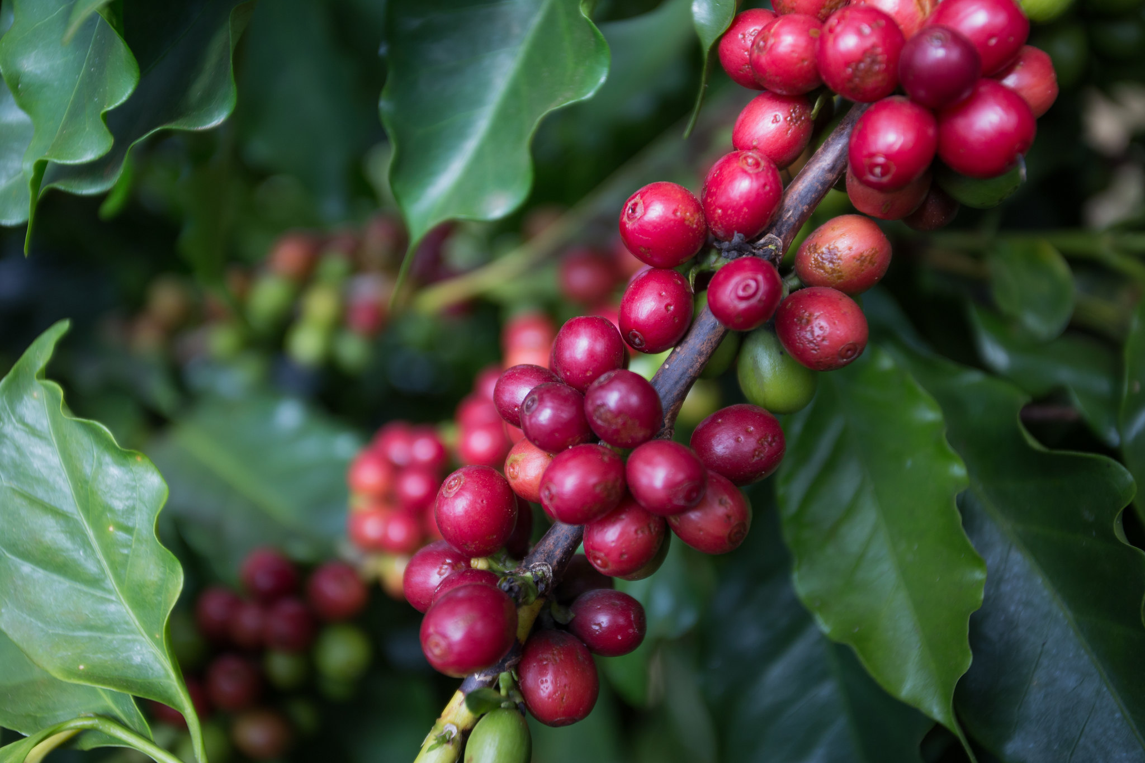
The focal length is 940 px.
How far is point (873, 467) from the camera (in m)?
0.200
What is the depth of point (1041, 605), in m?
0.182
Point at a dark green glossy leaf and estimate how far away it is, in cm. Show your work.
Pixel: (880, 529)
Endpoints: (846, 367), (942, 724)
Size in pixels = √((942 − 846)² + (724 − 367)²) = 370 px
Real size ≈ 7.3 cm
Distance from the camera = focal length × real size / size in pixels = 940 × 7.3 / 370 = 18.5 cm
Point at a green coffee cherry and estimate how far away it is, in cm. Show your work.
Pixel: (773, 374)
Endpoints: (743, 340), (802, 407)
Size in pixels = √((802 − 743)² + (407 − 340)²) = 89 px
Real size ≈ 1.4 cm
Distance from the camera = focal length × real size / size in pixels = 940 × 1.4 / 89 = 14.8 cm
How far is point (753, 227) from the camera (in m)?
0.138
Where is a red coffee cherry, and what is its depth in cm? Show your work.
Pixel: (740, 443)
Endpoints: (690, 441), (785, 445)
Size in pixels = √((785 − 690)² + (445 − 441)²) = 95 px
Real size ≈ 1.4 cm
Distance from the camera = focal length × real size / size in pixels = 940 × 1.4 / 95 = 13.9 cm
